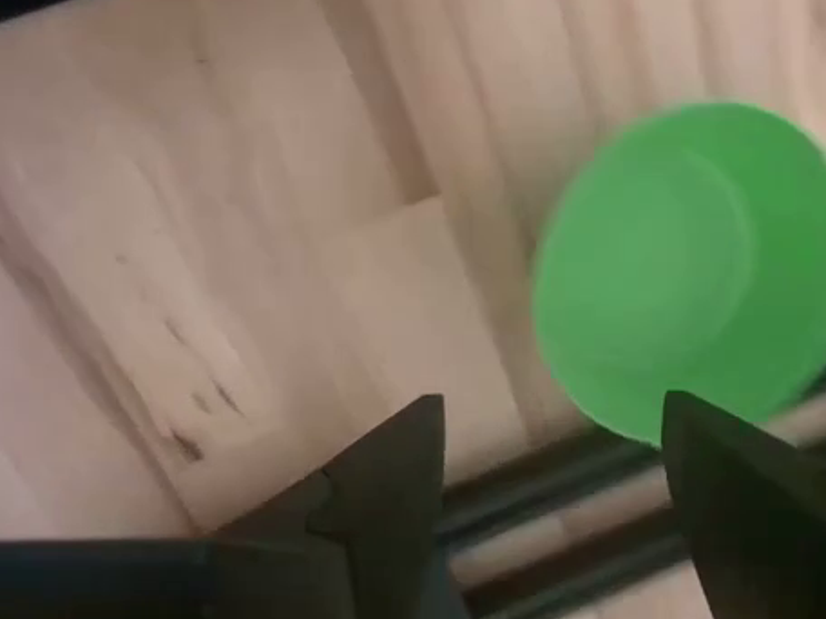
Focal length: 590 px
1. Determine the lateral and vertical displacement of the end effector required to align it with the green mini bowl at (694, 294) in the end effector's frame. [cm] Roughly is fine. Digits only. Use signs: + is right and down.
(7, 2)
